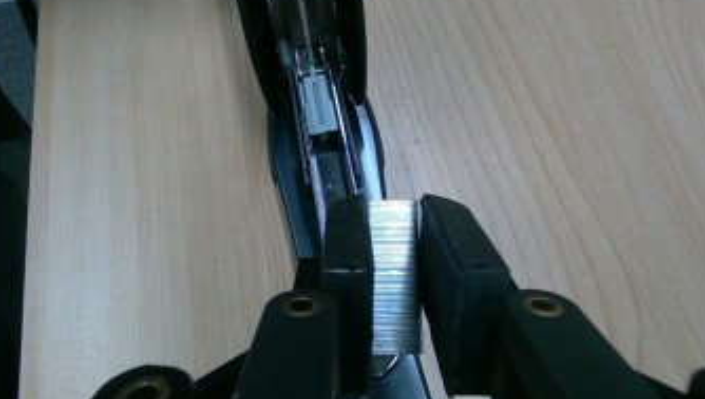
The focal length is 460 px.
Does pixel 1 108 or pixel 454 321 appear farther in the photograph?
pixel 1 108

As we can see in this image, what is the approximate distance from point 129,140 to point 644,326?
256mm

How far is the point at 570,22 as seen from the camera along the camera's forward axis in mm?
258

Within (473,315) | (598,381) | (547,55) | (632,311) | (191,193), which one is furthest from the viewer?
(547,55)

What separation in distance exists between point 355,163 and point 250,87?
3.67 inches

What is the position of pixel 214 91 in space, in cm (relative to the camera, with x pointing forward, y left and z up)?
(24.7, 7.4, 5.8)

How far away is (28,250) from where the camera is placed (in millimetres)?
213

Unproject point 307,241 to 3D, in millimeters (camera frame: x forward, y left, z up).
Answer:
(193, 19, -18)

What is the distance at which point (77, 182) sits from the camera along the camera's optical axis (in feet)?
0.743

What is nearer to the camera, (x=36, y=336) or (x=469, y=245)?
(x=469, y=245)

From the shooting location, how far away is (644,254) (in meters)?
0.204

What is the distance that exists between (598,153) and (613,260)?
0.180 feet

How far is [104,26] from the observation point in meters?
0.268

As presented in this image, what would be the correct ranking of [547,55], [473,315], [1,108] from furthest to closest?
1. [1,108]
2. [547,55]
3. [473,315]

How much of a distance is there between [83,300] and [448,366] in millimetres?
185

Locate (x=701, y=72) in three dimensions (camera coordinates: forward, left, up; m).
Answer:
(0.241, -0.185, 0.067)

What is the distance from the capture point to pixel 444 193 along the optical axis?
0.718 feet

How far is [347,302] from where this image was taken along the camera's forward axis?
0.076 metres

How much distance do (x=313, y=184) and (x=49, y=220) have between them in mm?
135

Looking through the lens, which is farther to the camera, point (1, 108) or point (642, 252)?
point (1, 108)

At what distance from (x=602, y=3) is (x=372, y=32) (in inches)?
5.29

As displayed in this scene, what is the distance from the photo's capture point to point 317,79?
0.195 m

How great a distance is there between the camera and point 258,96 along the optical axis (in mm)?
245
